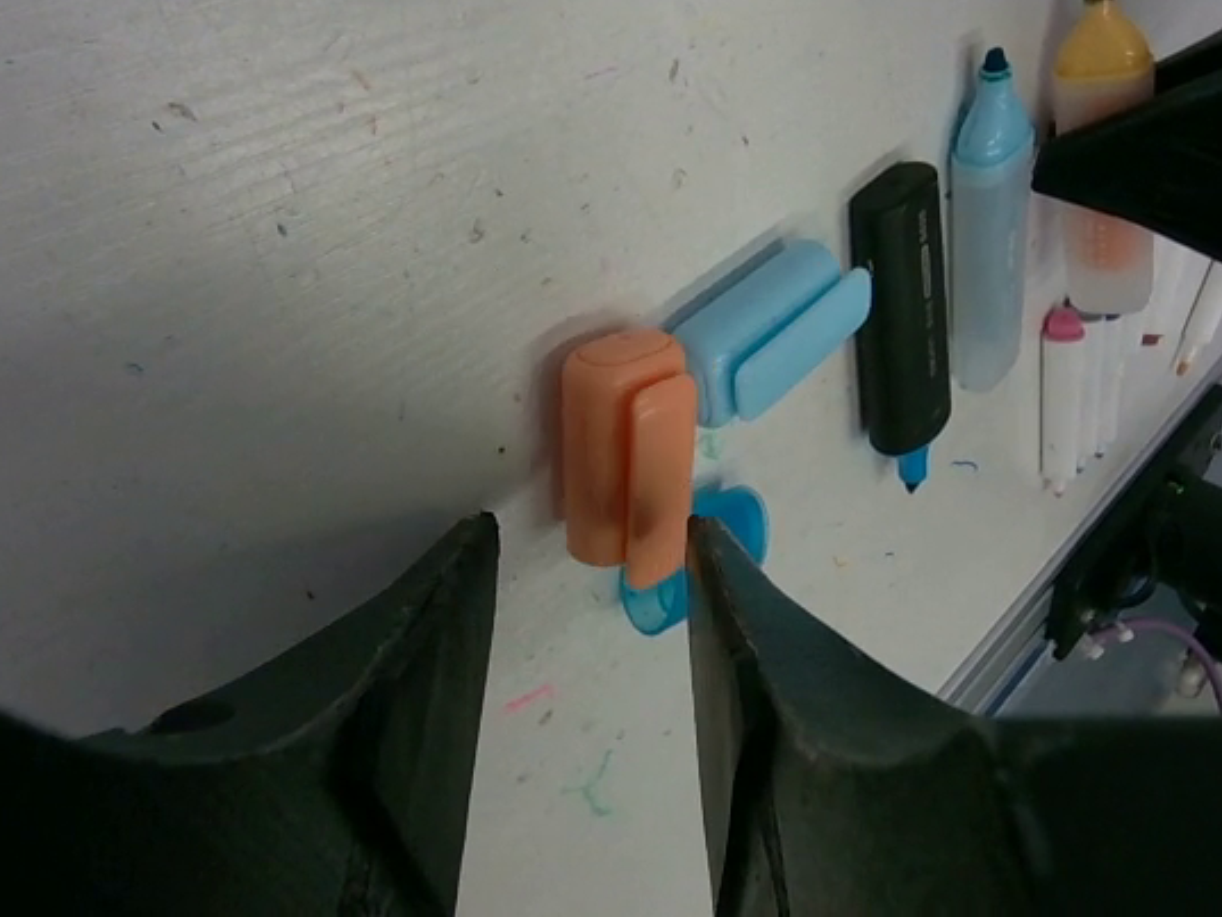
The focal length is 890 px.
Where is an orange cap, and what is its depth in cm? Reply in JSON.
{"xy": [631, 403], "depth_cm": 14.9}
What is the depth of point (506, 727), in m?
0.18
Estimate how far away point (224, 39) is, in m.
0.10
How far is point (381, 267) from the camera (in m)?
0.12
